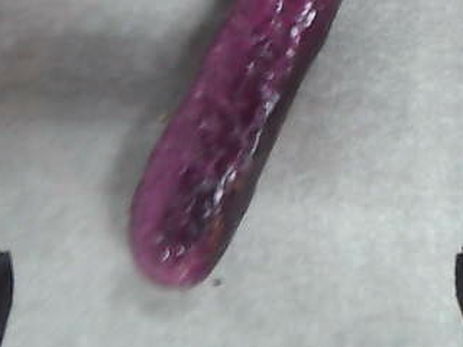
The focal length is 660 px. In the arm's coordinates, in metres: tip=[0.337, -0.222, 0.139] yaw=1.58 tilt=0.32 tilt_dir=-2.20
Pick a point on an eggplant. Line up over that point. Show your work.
Eggplant: pixel (191, 198)
Spot straight below the gripper: (323, 152)
Error right in the picture ~ -0.040 m
Error up in the picture ~ -0.011 m
Picture right, in the arm's axes = (cos(yaw), sin(yaw)) = (cos(1.58), sin(1.58)) = (-0.009, 1.000)
Picture up, in the arm's axes = (-sin(yaw), cos(yaw)) = (-1.000, -0.009)
Move = error right * picture right + error up * picture up = -0.040 * (-0.009, 1.000) + (-0.011) * (-1.000, -0.009) = (0.011, -0.040) m
Target = tip + move = (0.337, -0.222) + (0.011, -0.040) = (0.348, -0.262) m
Distance to move = sqrt(0.011**2 + (-0.040)**2) = 0.041 m
Lined up before the move (within 0.02 m)? 0.041 >= 0.02, so no
